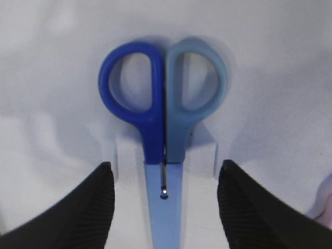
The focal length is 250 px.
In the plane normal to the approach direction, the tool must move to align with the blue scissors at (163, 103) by 0 millimeters left and 32 millimeters up.
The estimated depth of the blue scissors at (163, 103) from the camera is 109 millimeters.
